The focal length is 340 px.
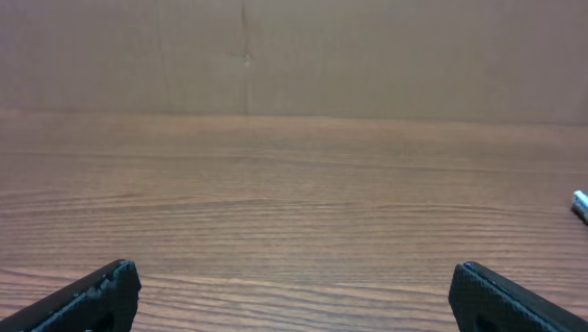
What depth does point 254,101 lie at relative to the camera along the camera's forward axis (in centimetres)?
62.0

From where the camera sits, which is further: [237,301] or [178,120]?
[178,120]

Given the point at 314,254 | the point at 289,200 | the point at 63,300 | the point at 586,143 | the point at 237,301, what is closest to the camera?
the point at 63,300

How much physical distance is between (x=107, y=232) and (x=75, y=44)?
40.5 cm

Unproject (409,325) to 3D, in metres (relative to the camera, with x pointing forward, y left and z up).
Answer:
(0.272, -0.093, -0.127)

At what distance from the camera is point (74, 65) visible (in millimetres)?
599

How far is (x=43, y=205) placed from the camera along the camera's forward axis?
397 mm

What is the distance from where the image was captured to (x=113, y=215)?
38.2 centimetres

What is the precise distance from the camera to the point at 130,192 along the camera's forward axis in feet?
1.379

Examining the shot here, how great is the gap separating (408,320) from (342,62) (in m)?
0.428

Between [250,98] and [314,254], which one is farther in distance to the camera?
[250,98]

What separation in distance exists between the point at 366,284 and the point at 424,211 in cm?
13.4

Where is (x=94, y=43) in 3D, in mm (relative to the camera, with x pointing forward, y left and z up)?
(578, 350, 215)

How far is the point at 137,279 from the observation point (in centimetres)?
9.6

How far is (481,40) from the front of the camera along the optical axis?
0.548 metres

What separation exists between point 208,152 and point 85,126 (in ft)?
0.827

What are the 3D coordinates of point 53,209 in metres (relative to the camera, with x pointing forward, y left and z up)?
(0.390, 0.279, -0.051)

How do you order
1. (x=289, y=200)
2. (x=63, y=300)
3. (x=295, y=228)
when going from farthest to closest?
(x=289, y=200), (x=295, y=228), (x=63, y=300)

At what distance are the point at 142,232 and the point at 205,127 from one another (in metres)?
0.262

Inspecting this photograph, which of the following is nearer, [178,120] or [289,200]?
[289,200]

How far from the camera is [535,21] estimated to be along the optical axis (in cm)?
53.0

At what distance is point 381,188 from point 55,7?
23.68 inches

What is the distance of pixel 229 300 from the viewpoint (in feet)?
0.953
